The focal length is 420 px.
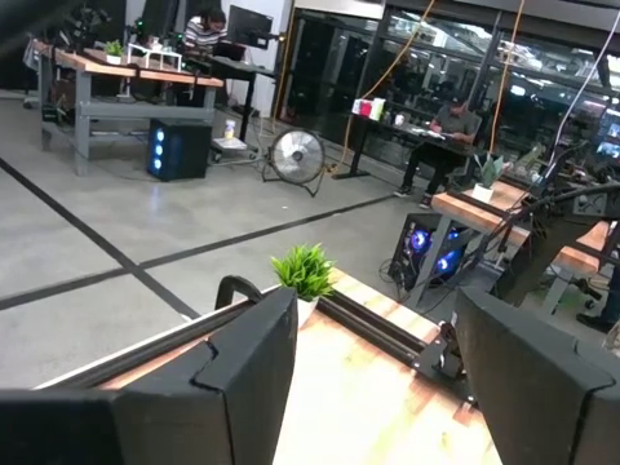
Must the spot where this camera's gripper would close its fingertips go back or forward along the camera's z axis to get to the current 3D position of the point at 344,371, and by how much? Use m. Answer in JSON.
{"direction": "forward", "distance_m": 0.663}

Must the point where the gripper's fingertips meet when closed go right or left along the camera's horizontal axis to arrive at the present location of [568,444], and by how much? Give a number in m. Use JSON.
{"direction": "right", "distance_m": 0.020}

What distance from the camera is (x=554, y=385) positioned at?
0.062 metres

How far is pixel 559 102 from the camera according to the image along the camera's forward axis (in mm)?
4223

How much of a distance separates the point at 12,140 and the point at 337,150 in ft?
11.915

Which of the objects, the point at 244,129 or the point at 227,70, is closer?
the point at 227,70

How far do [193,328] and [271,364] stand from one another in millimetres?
731

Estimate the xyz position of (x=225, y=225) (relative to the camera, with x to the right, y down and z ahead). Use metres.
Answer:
(-0.707, -0.060, 3.603)

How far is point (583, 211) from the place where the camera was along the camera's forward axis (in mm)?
521

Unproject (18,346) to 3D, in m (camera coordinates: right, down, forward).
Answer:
(-1.265, 0.499, 1.899)

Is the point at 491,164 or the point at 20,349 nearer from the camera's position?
the point at 20,349

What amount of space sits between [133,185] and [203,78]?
1.200m

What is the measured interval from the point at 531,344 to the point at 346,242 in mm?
3819

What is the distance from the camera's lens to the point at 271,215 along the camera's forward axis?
407.0 cm

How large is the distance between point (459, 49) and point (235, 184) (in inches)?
118.55

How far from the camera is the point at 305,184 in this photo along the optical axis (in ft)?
16.504

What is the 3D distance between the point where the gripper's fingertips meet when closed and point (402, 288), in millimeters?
2990

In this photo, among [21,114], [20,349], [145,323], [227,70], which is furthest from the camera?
[21,114]

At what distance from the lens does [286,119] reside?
6085 mm

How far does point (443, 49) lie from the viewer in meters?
4.851

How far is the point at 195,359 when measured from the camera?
68 millimetres

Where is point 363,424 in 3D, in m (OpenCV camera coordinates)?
(0.087, 0.309, 0.664)

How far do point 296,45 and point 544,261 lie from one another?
19.383 feet

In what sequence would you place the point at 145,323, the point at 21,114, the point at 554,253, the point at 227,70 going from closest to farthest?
the point at 554,253 < the point at 145,323 < the point at 227,70 < the point at 21,114

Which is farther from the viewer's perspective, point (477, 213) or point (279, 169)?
point (279, 169)

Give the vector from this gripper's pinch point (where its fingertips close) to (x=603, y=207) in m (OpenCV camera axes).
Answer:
(0.359, -0.053, 0.398)

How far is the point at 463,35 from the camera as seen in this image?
470.8 cm
